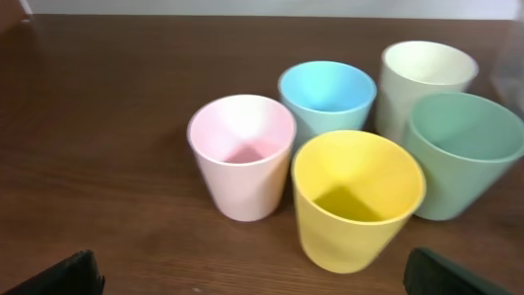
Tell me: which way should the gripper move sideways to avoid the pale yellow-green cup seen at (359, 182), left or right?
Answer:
left
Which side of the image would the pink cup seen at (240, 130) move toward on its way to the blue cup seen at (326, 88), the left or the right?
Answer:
right
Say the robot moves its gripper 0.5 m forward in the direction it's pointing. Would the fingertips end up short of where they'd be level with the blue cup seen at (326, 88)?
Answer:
No
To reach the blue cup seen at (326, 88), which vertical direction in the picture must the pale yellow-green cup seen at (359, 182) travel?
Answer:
up
